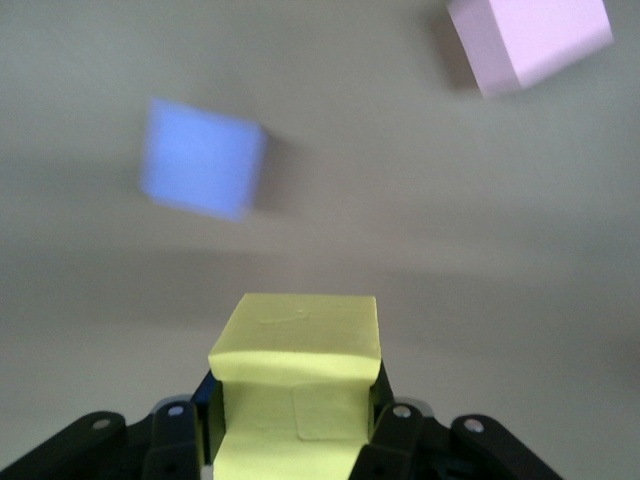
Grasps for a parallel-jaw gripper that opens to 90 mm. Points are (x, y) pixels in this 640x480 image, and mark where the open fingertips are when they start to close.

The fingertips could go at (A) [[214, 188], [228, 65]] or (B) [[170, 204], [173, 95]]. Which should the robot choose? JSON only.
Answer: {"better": "B", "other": "finger_hits_object"}

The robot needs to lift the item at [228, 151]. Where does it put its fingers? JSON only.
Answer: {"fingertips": [[201, 211], [216, 104]]}

